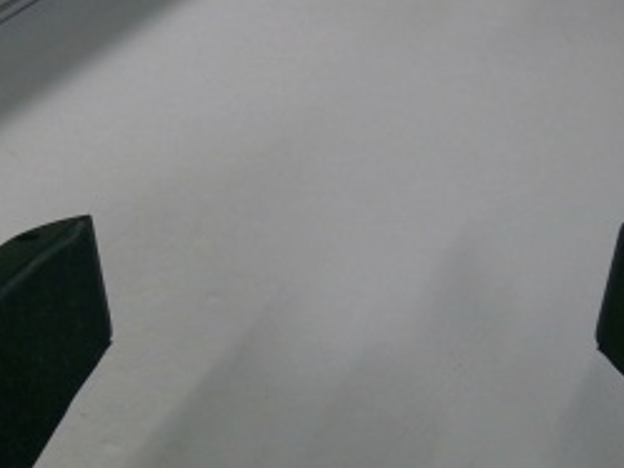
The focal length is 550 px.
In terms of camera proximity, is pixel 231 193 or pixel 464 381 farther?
pixel 231 193

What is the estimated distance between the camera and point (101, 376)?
0.428 feet

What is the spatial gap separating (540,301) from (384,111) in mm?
75

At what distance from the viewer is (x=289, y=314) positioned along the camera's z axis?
0.138m

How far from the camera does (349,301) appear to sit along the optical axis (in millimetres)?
140

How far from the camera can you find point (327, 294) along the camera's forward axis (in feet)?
0.461

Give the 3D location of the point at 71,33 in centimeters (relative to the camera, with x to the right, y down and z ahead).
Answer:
(-8.6, -7.1, 19.7)

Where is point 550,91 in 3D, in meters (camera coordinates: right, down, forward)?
(0.077, -0.046, 0.177)

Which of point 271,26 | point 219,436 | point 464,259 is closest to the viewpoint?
point 219,436

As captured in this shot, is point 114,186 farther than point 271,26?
No

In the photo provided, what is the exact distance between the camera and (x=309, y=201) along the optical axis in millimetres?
156

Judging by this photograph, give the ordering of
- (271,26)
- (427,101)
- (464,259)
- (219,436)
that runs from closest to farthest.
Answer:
(219,436), (464,259), (427,101), (271,26)

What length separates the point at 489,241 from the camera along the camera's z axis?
14.8 centimetres

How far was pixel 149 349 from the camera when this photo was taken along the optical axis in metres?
0.134

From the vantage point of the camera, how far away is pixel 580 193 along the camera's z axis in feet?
0.512

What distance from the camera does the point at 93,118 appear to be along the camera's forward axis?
0.175 m

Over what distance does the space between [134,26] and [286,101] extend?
0.068m

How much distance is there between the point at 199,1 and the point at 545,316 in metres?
0.162

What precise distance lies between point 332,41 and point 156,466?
14.5cm

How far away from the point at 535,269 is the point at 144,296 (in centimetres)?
10.3

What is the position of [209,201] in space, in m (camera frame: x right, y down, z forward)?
(-0.029, -0.009, 0.157)

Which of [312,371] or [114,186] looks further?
[114,186]

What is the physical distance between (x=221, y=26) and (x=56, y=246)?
137mm
